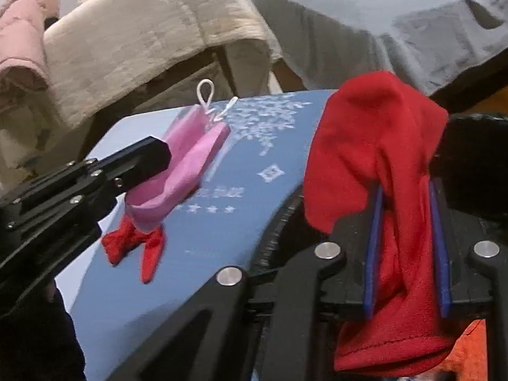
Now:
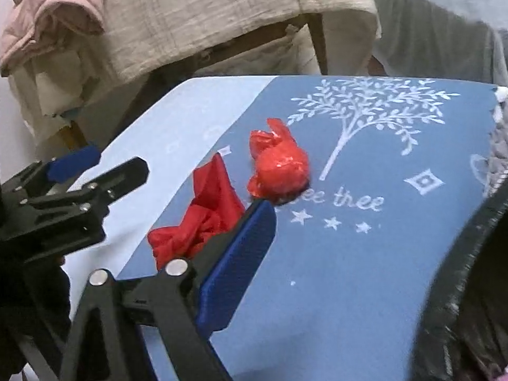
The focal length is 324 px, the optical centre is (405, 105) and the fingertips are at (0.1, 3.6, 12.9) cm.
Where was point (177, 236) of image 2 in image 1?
[118, 235]
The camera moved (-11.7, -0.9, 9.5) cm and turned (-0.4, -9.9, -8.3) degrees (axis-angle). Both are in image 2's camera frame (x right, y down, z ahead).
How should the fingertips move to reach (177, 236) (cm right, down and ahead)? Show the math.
In image 1: (118, 235)
Lens distortion: too large to triangulate
Depth: about 20.7 cm
Right of the camera: about -19.3 cm
Down from the camera: about 11.0 cm
Offset = (right, down, depth) - fingertips = (-19.3, 11.0, 20.7) - (0.1, 3.6, 12.9) = (-19.4, 7.4, 7.8) cm
Between the fingers? no
